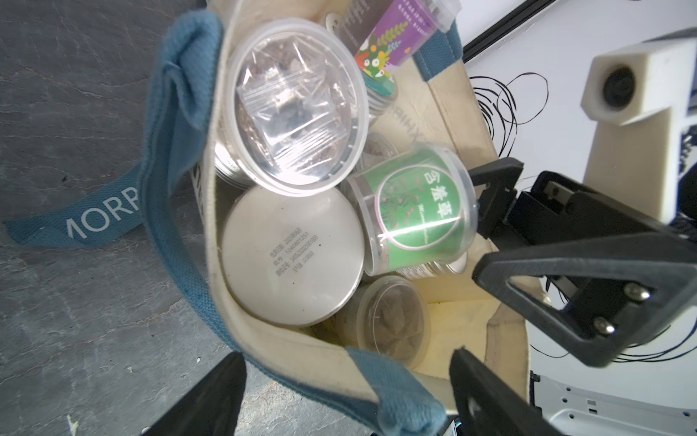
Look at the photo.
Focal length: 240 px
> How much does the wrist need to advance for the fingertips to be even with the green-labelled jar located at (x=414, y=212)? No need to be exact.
8 cm
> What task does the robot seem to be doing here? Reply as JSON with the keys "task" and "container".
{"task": "placing items into or taking them out of a bag", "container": "open fabric bag"}
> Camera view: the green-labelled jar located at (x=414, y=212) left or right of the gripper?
Right
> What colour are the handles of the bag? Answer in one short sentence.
The bag's handles are blue.
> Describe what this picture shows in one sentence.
An open cream fabric bag with blue trim sits on a dark grey surface, filled with round tubs and other packaged goods, with black robot gripper parts around it.
